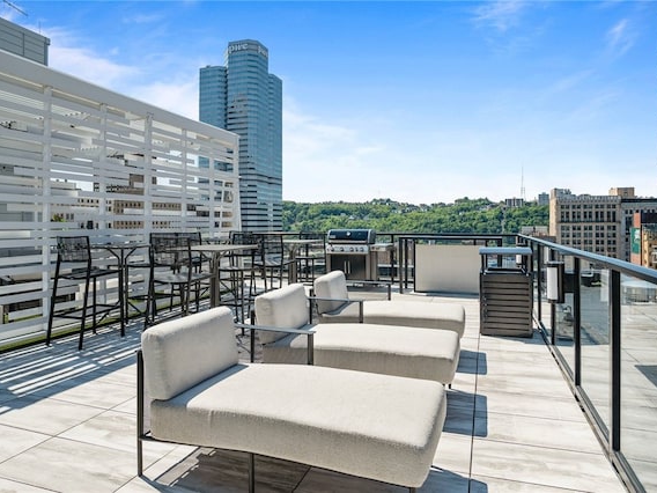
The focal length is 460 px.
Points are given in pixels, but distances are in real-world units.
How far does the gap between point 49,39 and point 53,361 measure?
1548 cm

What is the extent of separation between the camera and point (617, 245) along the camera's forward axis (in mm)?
19126

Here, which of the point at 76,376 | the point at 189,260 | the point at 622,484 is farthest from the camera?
the point at 189,260

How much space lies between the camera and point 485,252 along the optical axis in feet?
16.5

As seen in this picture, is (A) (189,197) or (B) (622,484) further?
(A) (189,197)

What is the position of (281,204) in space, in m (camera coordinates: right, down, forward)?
(-1.41, -1.27, 13.79)

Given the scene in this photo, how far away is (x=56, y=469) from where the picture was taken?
2.10 meters

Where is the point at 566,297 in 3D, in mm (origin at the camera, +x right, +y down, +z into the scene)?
(1750, 379, 3370)

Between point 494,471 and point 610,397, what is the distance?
0.68m

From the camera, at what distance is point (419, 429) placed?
66.3 inches

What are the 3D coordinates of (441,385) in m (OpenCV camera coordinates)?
(0.52, 0.65, 2.13)

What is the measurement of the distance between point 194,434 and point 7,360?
294 cm

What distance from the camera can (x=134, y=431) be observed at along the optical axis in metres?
2.51

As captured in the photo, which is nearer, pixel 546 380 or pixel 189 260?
pixel 546 380

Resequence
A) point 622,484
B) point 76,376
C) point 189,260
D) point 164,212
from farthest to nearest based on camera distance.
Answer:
point 164,212 > point 189,260 > point 76,376 > point 622,484

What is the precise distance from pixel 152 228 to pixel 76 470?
474 centimetres

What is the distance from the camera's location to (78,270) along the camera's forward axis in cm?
467

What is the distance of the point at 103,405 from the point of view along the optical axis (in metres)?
2.89

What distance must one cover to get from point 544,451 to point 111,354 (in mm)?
3498

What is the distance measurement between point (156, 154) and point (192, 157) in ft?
3.39

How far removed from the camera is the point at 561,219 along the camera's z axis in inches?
813

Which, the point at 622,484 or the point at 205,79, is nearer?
the point at 622,484

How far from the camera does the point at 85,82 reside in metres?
5.19
